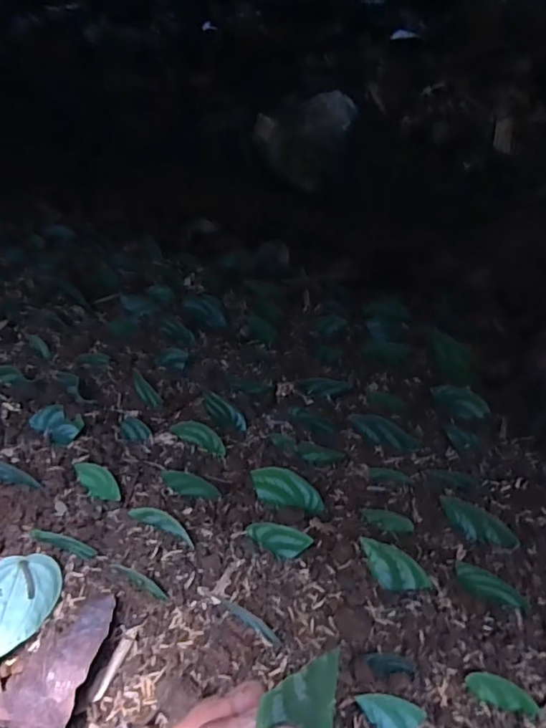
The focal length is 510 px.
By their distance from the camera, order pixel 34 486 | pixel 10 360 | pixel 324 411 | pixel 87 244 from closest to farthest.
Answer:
pixel 34 486 → pixel 324 411 → pixel 10 360 → pixel 87 244

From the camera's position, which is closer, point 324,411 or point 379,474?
point 379,474

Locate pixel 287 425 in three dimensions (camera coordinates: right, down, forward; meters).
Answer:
(0.013, 0.054, 0.439)

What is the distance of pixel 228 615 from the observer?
30.9cm

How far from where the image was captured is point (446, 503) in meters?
0.359

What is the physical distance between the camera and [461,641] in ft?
0.980

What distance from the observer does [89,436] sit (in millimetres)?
419

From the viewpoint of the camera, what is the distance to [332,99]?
0.597 metres

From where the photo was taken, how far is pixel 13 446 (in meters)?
0.410

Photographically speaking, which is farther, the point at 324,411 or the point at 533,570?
the point at 324,411

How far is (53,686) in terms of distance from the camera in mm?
258

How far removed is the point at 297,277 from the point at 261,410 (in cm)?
21.2

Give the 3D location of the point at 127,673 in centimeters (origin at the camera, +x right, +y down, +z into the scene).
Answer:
(-8.1, 17.2, 28.2)

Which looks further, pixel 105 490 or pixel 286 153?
pixel 286 153

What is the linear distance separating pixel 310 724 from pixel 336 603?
14.6 centimetres

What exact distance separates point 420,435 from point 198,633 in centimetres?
23.1

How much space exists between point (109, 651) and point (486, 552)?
24.4cm

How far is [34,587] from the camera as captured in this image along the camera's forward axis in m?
0.308

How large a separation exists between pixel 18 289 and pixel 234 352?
0.271 m

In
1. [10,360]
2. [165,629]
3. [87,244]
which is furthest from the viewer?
[87,244]

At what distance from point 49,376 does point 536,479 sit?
432 mm

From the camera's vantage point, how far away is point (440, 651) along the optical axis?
0.292m

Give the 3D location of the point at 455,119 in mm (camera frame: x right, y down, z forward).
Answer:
(214, -287, 595)
